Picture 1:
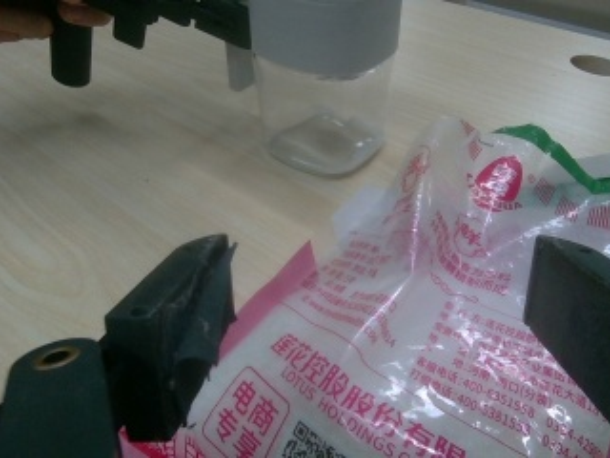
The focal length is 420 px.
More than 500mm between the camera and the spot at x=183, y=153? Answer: Nope
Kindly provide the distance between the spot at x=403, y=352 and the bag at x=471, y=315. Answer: About 30mm
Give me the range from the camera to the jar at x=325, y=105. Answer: About 230mm
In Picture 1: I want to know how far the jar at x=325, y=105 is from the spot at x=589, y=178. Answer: About 137mm
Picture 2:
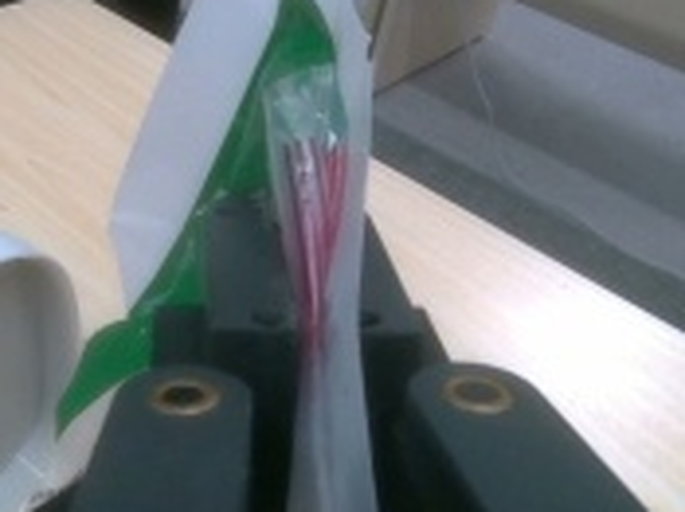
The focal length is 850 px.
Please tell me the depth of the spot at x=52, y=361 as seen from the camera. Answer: About 185mm
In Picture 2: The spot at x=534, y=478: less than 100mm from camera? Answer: Yep
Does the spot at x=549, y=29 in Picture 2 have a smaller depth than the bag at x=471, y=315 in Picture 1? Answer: Nope
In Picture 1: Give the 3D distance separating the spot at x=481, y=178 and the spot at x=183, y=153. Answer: About 197mm
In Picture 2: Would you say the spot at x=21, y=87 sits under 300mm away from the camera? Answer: Nope
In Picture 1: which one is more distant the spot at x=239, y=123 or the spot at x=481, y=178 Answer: The spot at x=239, y=123
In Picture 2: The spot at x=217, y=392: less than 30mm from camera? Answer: Nope
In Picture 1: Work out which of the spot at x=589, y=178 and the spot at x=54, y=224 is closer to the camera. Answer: The spot at x=589, y=178
